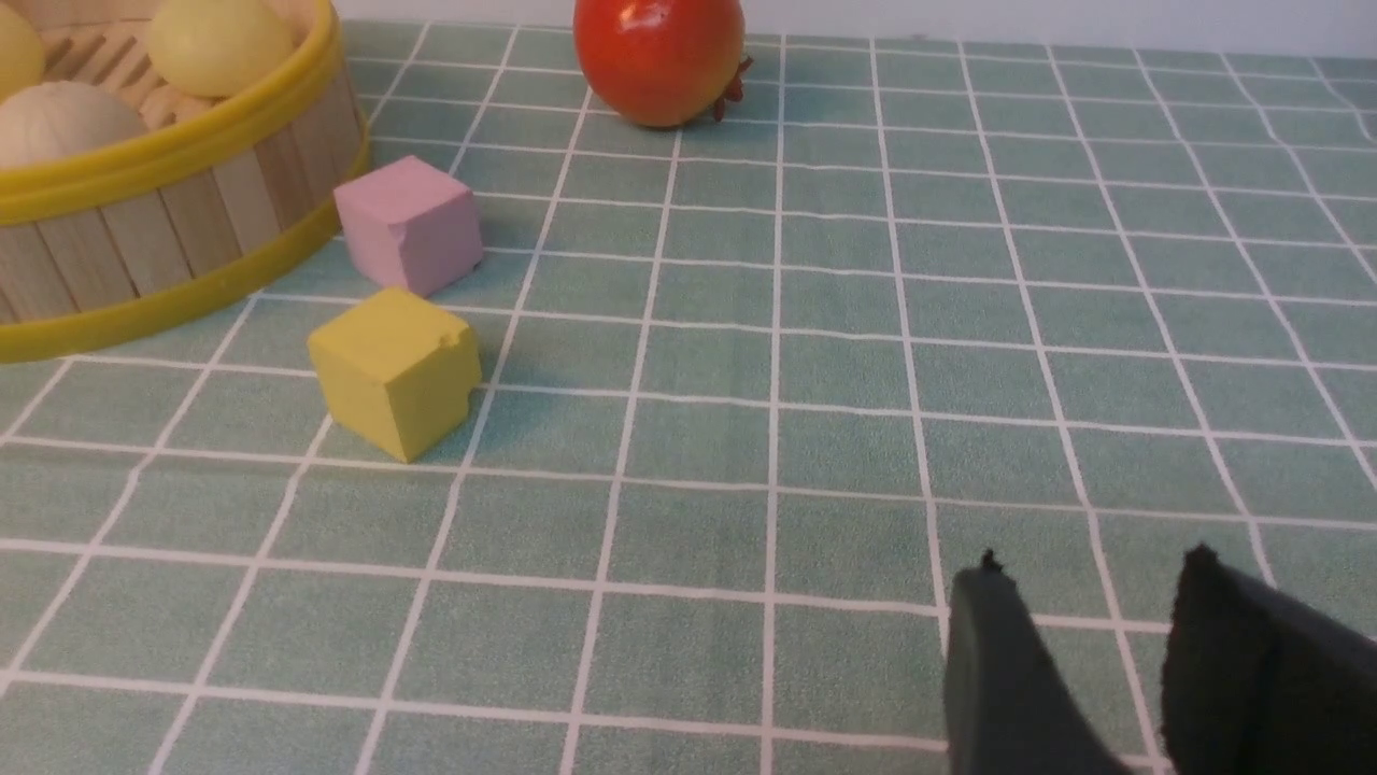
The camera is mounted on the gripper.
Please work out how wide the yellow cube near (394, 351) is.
5.5 cm.
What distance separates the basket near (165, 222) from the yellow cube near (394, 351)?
10.5 cm.
